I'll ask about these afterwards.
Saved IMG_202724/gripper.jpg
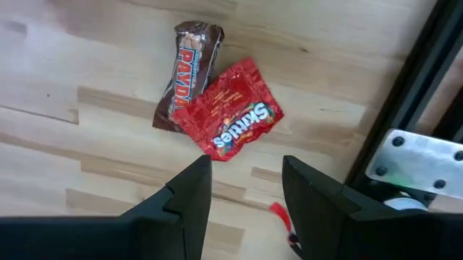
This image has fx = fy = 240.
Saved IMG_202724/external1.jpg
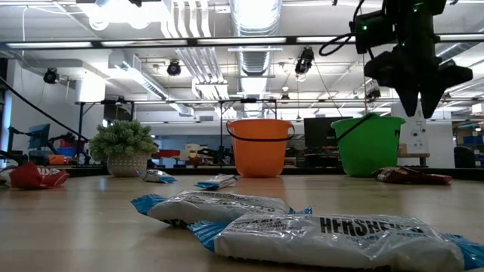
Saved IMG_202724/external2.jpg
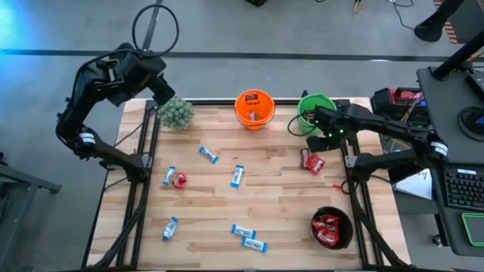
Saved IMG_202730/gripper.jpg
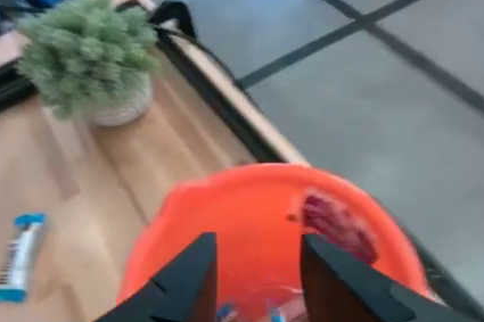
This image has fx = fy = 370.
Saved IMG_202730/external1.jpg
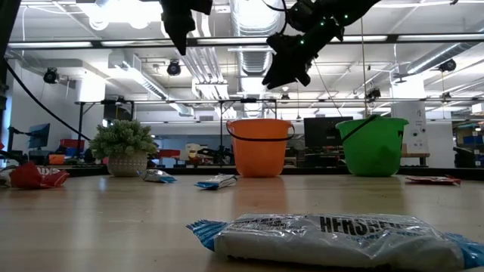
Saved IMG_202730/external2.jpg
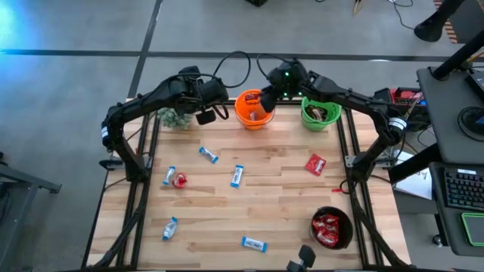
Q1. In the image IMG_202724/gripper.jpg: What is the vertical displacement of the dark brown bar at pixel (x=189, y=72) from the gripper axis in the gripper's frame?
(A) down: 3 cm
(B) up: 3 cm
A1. B

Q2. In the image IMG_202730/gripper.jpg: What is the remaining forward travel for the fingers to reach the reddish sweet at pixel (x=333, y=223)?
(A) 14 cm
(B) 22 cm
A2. A

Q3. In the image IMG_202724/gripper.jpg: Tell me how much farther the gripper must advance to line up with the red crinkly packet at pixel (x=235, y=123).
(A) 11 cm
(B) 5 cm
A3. A

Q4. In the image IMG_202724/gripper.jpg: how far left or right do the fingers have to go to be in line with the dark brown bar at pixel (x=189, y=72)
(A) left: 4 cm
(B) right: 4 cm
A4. A

